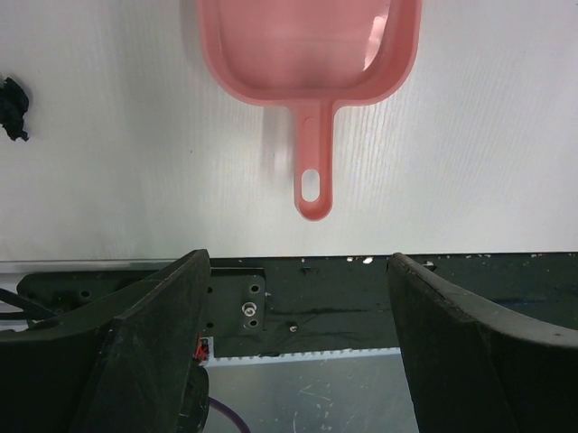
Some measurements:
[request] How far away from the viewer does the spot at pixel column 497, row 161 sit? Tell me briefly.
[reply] Looking through the camera, the spot at pixel column 497, row 161 is about 31 cm away.
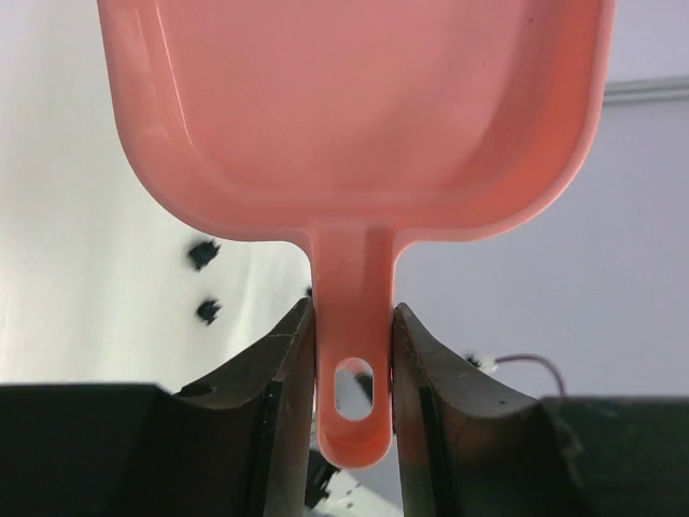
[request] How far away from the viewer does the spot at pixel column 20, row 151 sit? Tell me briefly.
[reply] Looking through the camera, the spot at pixel column 20, row 151 is about 40 cm away.
